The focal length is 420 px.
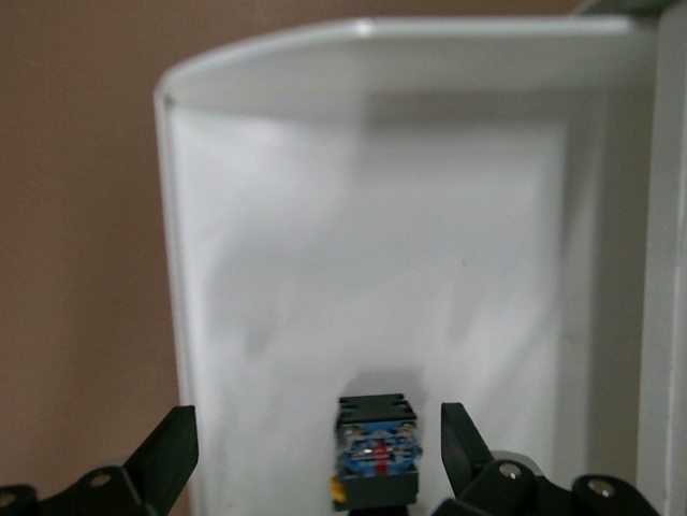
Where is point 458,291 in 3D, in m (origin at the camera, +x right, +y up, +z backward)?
(0.056, -0.016, -0.207)

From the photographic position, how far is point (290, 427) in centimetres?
20.9

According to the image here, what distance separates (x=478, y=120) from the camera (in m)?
0.199

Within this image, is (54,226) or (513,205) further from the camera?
(54,226)

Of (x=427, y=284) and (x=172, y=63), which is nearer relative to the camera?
(x=427, y=284)

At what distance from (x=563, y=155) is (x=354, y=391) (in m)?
0.156

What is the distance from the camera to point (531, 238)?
20.8 cm

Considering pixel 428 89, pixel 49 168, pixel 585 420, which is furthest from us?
pixel 49 168

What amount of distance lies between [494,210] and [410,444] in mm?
117

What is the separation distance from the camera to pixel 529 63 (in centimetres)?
16.5

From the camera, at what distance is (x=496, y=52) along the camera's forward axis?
152 mm

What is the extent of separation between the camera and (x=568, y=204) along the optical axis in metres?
0.206

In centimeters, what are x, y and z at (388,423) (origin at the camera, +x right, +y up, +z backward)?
(1.9, -7.2, -18.4)

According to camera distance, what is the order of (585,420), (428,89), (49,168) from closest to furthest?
(428,89), (585,420), (49,168)

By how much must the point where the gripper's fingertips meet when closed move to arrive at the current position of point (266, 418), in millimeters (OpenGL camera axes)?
(-29, -20, -43)

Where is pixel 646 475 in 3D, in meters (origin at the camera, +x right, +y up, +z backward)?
(0.110, -0.079, -0.150)

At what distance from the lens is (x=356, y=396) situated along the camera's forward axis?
0.209 metres

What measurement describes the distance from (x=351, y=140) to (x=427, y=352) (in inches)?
4.35

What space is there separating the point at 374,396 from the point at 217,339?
0.082 m

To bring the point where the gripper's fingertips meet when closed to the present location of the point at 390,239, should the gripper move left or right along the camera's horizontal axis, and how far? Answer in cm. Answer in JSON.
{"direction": "right", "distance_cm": 3.2}

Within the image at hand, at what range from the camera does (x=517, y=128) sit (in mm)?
201

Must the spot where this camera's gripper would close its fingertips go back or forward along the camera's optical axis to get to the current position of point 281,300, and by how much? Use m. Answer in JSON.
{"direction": "forward", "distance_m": 0.037}

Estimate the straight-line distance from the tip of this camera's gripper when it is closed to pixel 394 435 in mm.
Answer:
41

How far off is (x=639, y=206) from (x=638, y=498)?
0.535 ft

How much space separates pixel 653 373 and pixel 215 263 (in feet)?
0.602

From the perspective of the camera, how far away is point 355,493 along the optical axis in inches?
7.08

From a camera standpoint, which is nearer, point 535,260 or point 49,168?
point 535,260
